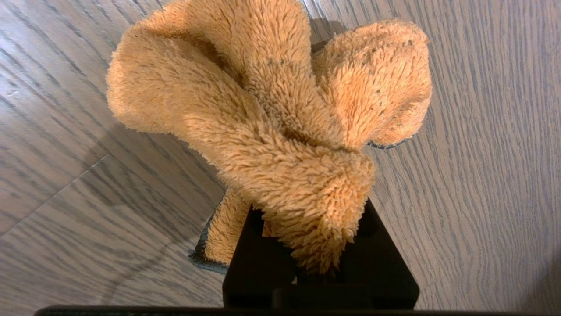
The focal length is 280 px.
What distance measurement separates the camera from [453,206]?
23.3cm

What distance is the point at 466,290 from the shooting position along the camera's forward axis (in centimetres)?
29.8

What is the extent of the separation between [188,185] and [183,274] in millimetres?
68

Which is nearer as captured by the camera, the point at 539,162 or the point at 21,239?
the point at 21,239

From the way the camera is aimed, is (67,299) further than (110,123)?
Yes

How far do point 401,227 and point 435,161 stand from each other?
60 millimetres

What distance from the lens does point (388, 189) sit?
20.6 centimetres

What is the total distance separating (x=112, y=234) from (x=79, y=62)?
0.09 meters

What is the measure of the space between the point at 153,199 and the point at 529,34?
0.26 metres

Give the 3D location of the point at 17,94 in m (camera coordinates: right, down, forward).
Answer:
(-0.113, -0.026, 0.122)

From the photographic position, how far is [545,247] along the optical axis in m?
0.29

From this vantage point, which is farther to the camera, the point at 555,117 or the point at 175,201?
the point at 555,117

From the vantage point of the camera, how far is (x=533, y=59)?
0.19m

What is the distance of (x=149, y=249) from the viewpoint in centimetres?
17.0

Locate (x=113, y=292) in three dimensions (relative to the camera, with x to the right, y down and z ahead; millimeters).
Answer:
(-105, 86, 177)

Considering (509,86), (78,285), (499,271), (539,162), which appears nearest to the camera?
(78,285)

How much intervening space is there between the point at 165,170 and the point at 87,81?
55mm

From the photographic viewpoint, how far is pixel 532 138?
22.2cm

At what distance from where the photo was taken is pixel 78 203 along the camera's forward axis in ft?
0.48

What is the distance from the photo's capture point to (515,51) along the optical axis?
18.5cm

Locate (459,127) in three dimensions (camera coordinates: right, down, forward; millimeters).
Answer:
(130, -20, 200)

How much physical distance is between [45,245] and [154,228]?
56 millimetres

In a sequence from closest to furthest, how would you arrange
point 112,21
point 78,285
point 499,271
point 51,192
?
point 112,21 → point 51,192 → point 78,285 → point 499,271
